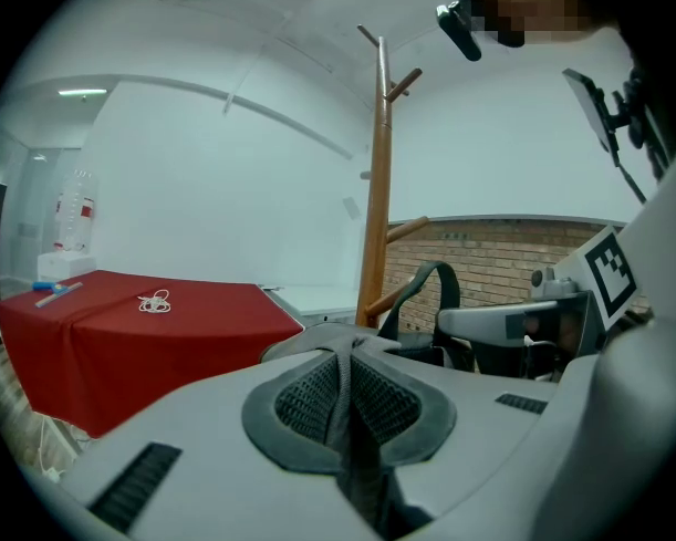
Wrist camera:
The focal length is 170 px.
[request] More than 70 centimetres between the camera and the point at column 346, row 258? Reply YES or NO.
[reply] YES
